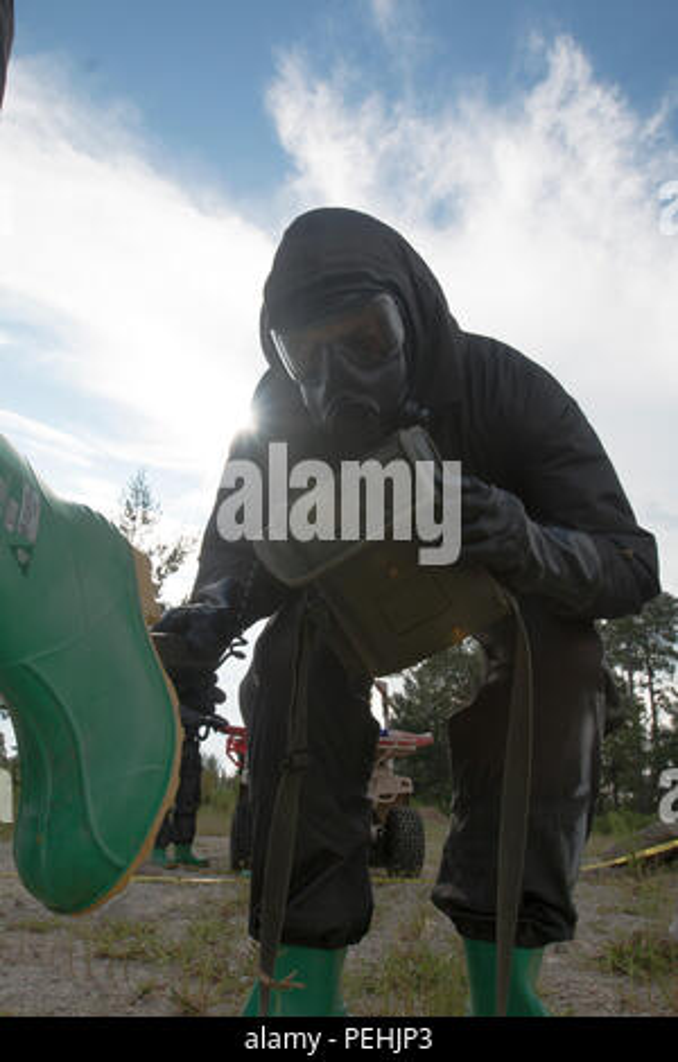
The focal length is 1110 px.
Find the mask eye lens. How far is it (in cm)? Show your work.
Pixel: (344, 337)
Opposite edges: (281, 358), (401, 321)
Size in the image = sqrt((401 - 281)**2 + (358 - 321)**2) = 126 px
Physical size ~ 18.1 cm
Depth = focal length * physical size / size in the image = 1110 * 18.1 / 126 = 159.5 cm
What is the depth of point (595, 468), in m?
1.590
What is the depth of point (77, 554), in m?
1.425
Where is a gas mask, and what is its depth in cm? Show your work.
Pixel: (349, 369)
Opposite edges: (344, 299), (355, 455)
Size in the image = sqrt((355 - 344)**2 + (455 - 299)**2) = 156 px
Physical size ~ 22.8 cm
Depth = focal length * physical size / size in the image = 1110 * 22.8 / 156 = 162.2 cm
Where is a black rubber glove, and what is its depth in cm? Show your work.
Pixel: (527, 547)
Opposite edges: (462, 505), (597, 593)
Size in the image = sqrt((597 - 462)**2 + (593 - 505)**2) = 161 px
Physical size ~ 20.5 cm
Depth = focal length * physical size / size in the image = 1110 * 20.5 / 161 = 141.3 cm
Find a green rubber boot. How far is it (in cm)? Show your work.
Pixel: (308, 981)
Opposite edges: (242, 1015), (342, 965)
Size in the image = sqrt((342 - 242)**2 + (1015 - 965)**2) = 112 px
Physical size ~ 14.4 cm
Depth = focal length * physical size / size in the image = 1110 * 14.4 / 112 = 142.7 cm
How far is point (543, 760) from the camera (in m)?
1.466
